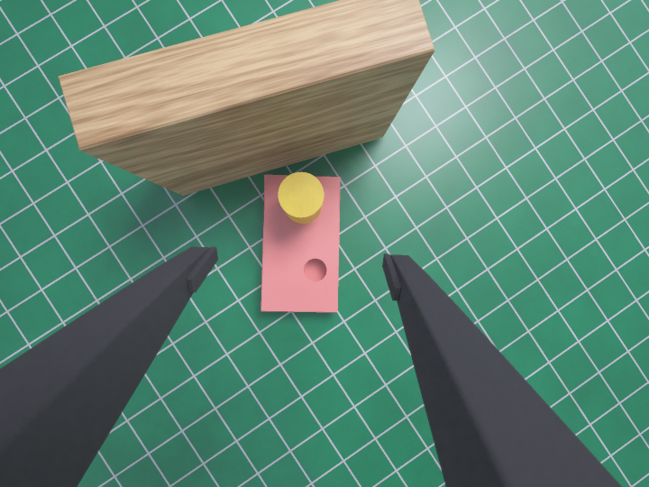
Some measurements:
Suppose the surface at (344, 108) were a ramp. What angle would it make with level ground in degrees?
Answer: 90
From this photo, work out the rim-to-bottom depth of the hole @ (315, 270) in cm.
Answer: 1.0
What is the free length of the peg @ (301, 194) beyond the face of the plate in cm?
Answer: 3.8
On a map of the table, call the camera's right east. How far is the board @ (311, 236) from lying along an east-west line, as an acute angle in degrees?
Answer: 89
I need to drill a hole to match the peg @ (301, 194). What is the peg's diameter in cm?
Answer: 2.8
